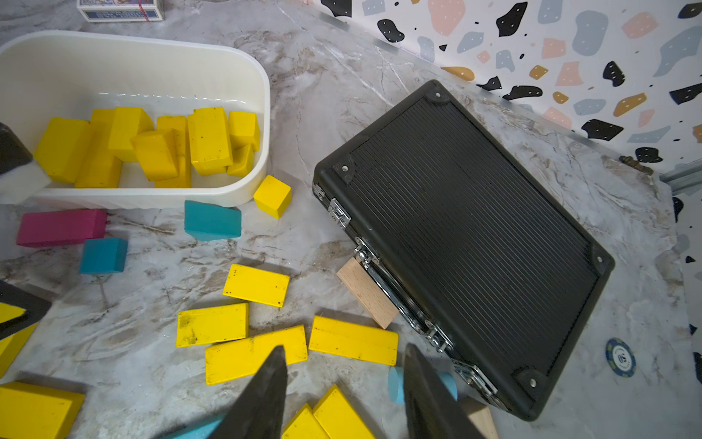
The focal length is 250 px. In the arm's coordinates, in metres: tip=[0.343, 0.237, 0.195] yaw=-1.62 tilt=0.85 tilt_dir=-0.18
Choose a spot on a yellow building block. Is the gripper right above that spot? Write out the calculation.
Yellow building block: pixel (342, 339)
Where the gripper would land: (323, 336)
Offset right in the picture ~ 0.019 m
Offset up in the picture ~ -0.003 m
Picture right, in the arm's axes = (cos(yaw), sin(yaw)) = (cos(-1.62), sin(-1.62)) = (-0.049, -0.999)
Picture up, in the arm's axes = (-sin(yaw), cos(yaw)) = (0.999, -0.049)
Move = offset right * picture right + offset up * picture up = 0.019 * (-0.049, -0.999) + (-0.003) * (0.999, -0.049) = (-0.004, -0.019) m
New position = tip + move = (0.343, 0.237) + (-0.004, -0.019) = (0.339, 0.218) m
Length of the move = sqrt((-0.004)**2 + (-0.019)**2) = 0.019 m
Lined up (within 0.02 m)? 0.019 < 0.02, so yes
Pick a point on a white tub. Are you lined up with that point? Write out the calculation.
White tub: pixel (67, 74)
Where the gripper would land: (323, 336)
Offset right in the picture ~ -0.284 m
Offset up in the picture ~ 0.238 m
Picture right, in the arm's axes = (cos(yaw), sin(yaw)) = (cos(-1.62), sin(-1.62)) = (-0.049, -0.999)
Picture up, in the arm's axes = (-sin(yaw), cos(yaw)) = (0.999, -0.049)
Move = offset right * picture right + offset up * picture up = -0.284 * (-0.049, -0.999) + 0.238 * (0.999, -0.049) = (0.252, 0.272) m
New position = tip + move = (0.343, 0.237) + (0.252, 0.272) = (0.595, 0.509) m
Length of the move = sqrt(0.252**2 + 0.272**2) = 0.371 m
Lined up (within 0.02 m)? 0.371 >= 0.02, so no
